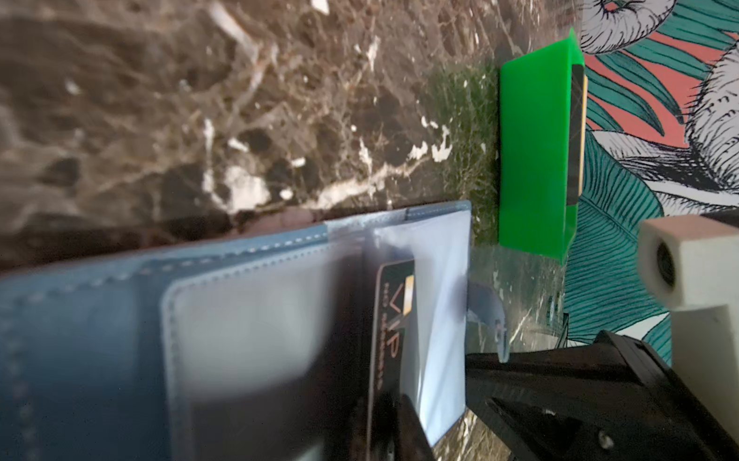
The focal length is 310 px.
Is the spot at [536, 296] further away from the camera than the spot at [653, 282]? Format: JSON
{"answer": true}

Is the spot at [314, 418] further away from the camera than the spot at [467, 405]? Format: JSON
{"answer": false}

Is the spot at [723, 234] further away from the camera than the spot at [477, 79]? Format: JSON
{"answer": false}

Depth of the spot at [267, 165] from the viewer? Report lengths in cm. Format: JSON
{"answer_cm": 7.4}

How far does the spot at [314, 418] sit from the spot at [653, 282]? Report lengths in cm. Format: JSON
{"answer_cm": 14.8}

